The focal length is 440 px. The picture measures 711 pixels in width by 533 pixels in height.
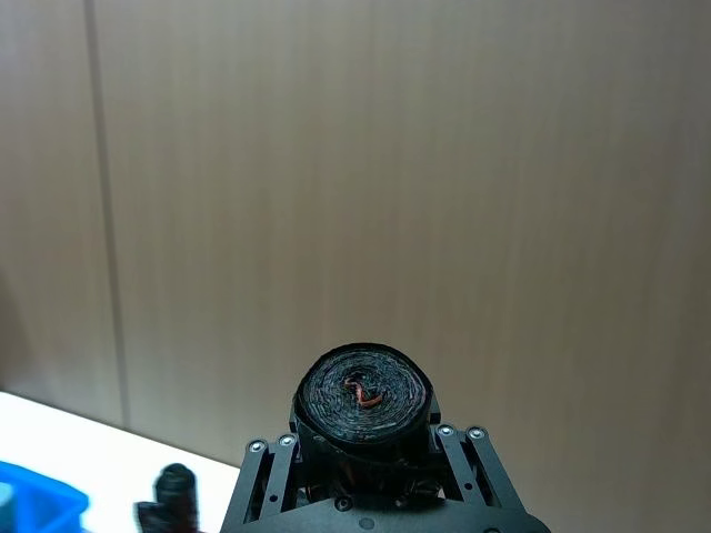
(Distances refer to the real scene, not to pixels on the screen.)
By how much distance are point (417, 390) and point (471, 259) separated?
0.346m

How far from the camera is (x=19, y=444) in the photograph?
672 millimetres

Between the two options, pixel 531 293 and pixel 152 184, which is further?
pixel 152 184

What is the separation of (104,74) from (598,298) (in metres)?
0.666

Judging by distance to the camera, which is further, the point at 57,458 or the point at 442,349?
the point at 57,458

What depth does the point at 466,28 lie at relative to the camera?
41.7 cm

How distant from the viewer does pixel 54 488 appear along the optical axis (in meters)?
0.491

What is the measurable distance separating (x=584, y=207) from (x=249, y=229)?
0.381 m

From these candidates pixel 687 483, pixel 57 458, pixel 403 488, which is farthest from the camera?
pixel 57 458

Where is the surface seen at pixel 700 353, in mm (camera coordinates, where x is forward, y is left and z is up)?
(402, -322, -80)

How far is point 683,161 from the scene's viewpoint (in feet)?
1.238

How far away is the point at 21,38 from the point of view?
631mm

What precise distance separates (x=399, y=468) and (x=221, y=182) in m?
0.502

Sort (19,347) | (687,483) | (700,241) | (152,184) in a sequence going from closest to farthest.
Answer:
(700,241) → (687,483) → (152,184) → (19,347)

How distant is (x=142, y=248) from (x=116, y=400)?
0.272m

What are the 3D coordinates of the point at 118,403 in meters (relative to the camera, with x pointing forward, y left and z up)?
(0.710, 0.384, -0.224)

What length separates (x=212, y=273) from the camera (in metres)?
0.592

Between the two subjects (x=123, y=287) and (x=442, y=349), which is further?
(x=123, y=287)

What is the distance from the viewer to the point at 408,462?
0.125 m

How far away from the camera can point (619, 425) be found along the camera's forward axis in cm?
44.1

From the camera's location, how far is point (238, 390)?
2.017ft

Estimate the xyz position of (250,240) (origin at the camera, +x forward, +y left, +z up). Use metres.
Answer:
(0.560, 0.131, 0.034)

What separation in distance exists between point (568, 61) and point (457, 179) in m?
0.142
